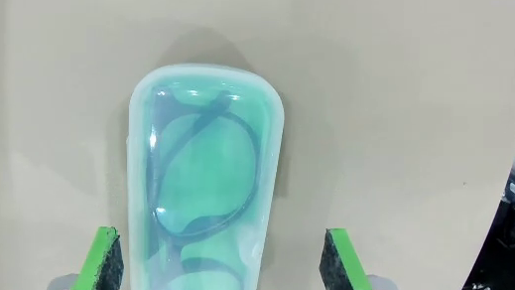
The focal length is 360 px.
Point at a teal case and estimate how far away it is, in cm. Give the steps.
Position in the image: (204, 201)
Endpoints: (127, 211), (268, 219)
Apparent span = √((268 − 127)² + (219 − 211)²) = 141 px
Real span ≈ 6.7 cm
Distance from the camera = focal length × real span ÷ apparent span = 360 × 6.7 ÷ 141 = 17.1 cm
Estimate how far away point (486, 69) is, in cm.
15.9
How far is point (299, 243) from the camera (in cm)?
18.6
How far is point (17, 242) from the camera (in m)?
0.180
